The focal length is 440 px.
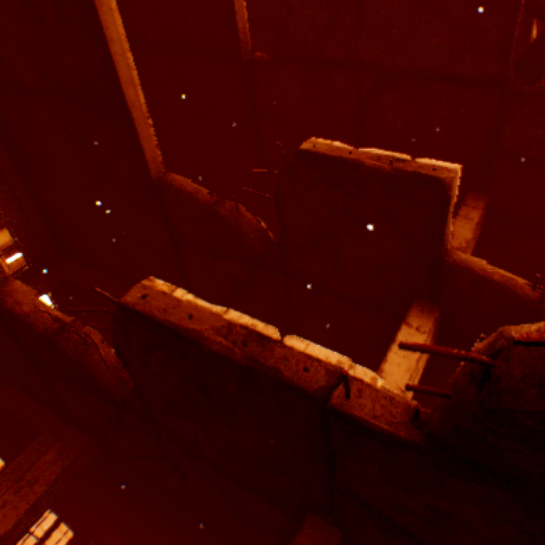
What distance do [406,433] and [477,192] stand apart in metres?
6.31

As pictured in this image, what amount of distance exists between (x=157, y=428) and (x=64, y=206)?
21.9 feet

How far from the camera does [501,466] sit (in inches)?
91.0

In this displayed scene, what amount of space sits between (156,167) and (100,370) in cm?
373

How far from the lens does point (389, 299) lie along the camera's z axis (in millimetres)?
6576

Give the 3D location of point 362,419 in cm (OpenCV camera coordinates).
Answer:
(58, 90, 288)

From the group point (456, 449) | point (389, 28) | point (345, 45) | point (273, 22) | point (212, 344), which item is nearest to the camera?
point (456, 449)

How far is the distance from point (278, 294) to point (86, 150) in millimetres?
4525

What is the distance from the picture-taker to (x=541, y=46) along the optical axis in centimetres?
610

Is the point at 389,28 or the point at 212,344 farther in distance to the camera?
the point at 389,28

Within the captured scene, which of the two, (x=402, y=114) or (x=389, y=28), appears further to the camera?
(x=402, y=114)

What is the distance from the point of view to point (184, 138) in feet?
37.3

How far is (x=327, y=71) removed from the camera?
791cm

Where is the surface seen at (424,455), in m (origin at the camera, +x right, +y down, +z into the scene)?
(0.93, 1.08, 2.76)

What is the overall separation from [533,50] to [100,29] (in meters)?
6.51

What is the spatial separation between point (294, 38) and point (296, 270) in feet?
14.4

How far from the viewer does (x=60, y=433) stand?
28.4 ft

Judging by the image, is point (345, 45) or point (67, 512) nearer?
point (345, 45)

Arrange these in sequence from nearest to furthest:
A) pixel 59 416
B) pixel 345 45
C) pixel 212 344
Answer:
1. pixel 212 344
2. pixel 345 45
3. pixel 59 416

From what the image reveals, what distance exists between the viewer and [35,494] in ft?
26.0

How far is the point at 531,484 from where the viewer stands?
2.48 m

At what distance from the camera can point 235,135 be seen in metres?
10.3

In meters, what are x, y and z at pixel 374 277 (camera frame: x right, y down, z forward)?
(1.52, 0.04, 6.45)
